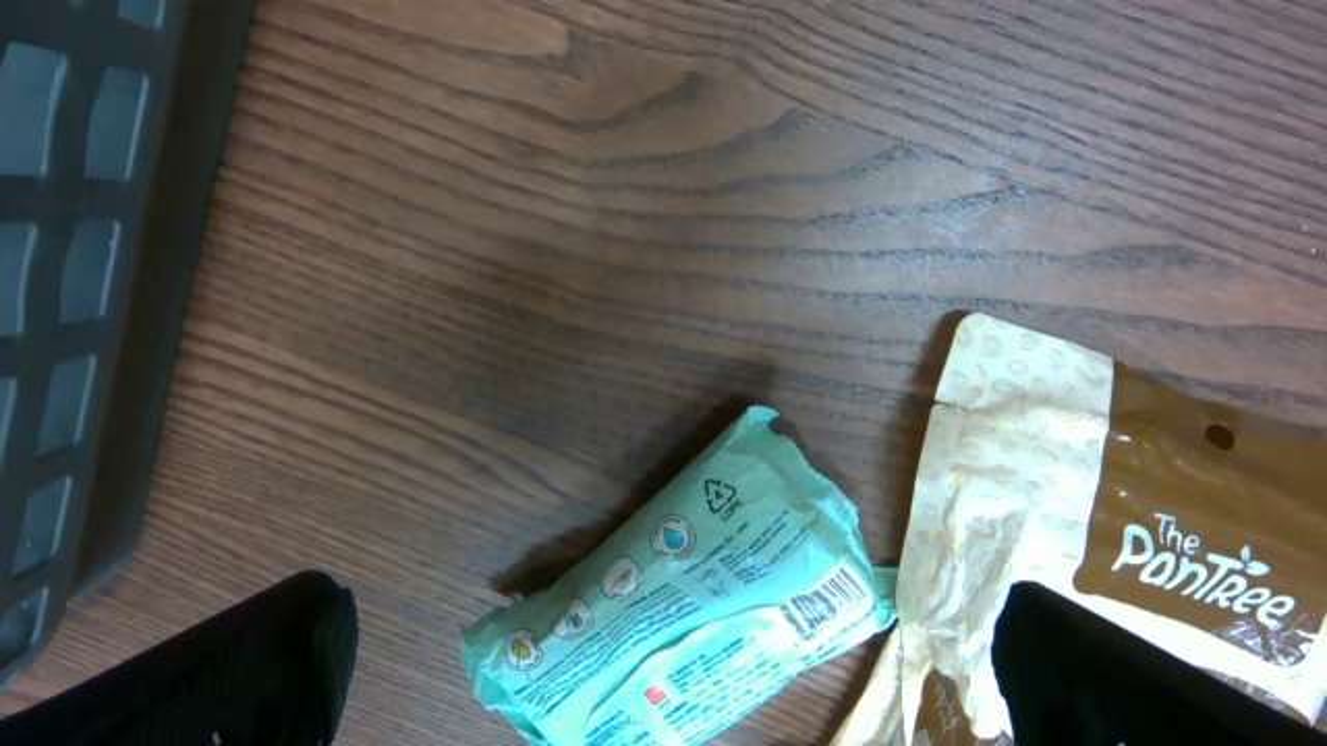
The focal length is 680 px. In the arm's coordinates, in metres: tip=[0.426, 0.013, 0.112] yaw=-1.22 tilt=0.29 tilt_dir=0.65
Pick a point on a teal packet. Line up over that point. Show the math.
Teal packet: at (730, 589)
Where the gripper would land: (696, 415)
Gap right in the picture ≈ 0.012 m
Gap up in the picture ≈ -0.046 m
Picture right, in the arm's axes = (cos(yaw), sin(yaw)) = (cos(-1.22), sin(-1.22)) = (0.344, -0.939)
Picture up, in the arm's axes = (-sin(yaw), cos(yaw)) = (0.939, 0.344)
Move = gap right · picture right + gap up · picture up = 0.012 · (0.344, -0.939) + (-0.046) · (0.939, 0.344) = (-0.039, -0.027) m
Goal = tip + move = (0.426, 0.013) + (-0.039, -0.027) = (0.387, -0.014) m
Length of the move = √((-0.039)² + (-0.027)²) = 0.047 m
Lined up before the move (within 0.02 m)? 0.047 ≥ 0.02, so no
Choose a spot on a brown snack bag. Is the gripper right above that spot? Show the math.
Brown snack bag: at (1112, 490)
Where the gripper would land: (696, 415)
Gap right in the picture ≈ 0.110 m
Gap up in the picture ≈ -0.009 m
Picture right, in the arm's axes = (cos(yaw), sin(yaw)) = (cos(-1.22), sin(-1.22)) = (0.344, -0.939)
Picture up, in the arm's axes = (-sin(yaw), cos(yaw)) = (0.939, 0.344)
Move = gap right · picture right + gap up · picture up = 0.110 · (0.344, -0.939) + (-0.009) · (0.939, 0.344) = (0.029, -0.106) m
Goal = tip + move = (0.426, 0.013) + (0.029, -0.106) = (0.455, -0.093) m
Length of the move = √(0.029² + (-0.106)²) = 0.110 m
Lined up (within 0.02 m)? 0.110 ≥ 0.02, so no
